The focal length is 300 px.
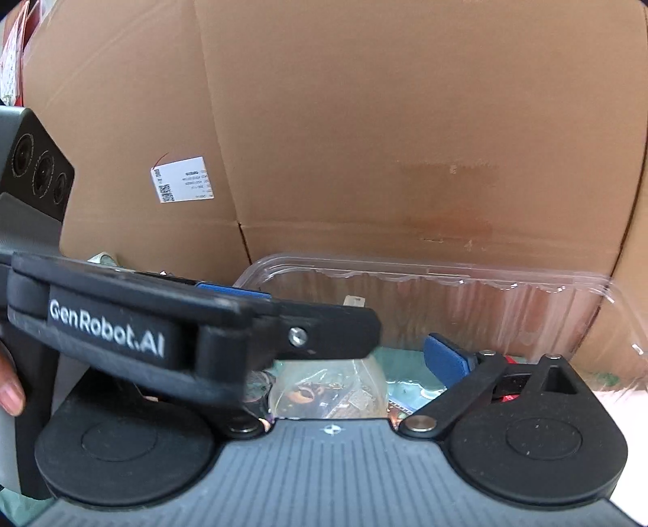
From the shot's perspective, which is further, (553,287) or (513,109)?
(553,287)

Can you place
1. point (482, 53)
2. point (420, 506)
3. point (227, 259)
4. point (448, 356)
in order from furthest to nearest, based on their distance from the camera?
point (227, 259)
point (482, 53)
point (448, 356)
point (420, 506)

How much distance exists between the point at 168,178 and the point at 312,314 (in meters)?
0.249

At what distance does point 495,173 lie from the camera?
0.175 metres

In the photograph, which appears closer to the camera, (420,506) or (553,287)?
(420,506)

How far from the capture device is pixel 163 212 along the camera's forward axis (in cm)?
28.6

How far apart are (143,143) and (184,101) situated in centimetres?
7.7

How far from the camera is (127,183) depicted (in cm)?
28.2

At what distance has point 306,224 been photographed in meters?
0.242

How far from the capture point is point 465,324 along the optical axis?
0.722 ft

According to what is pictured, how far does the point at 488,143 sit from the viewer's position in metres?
0.165

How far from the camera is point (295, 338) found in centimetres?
8.7

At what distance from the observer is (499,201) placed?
184mm

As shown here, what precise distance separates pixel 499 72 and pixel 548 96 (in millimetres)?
36

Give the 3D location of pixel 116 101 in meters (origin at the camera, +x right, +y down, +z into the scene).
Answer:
(-0.228, -0.170, 0.222)

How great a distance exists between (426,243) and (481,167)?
0.232ft

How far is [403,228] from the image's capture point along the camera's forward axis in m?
0.218

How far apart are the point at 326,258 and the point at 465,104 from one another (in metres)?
0.153

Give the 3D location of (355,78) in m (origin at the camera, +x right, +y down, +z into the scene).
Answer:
(0.015, -0.117, 0.167)

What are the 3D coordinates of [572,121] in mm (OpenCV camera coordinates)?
(156, -93, 134)

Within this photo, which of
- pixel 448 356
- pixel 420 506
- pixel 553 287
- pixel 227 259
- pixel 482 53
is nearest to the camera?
pixel 420 506

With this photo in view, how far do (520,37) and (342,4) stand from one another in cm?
11.2

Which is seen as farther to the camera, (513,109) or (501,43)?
(513,109)
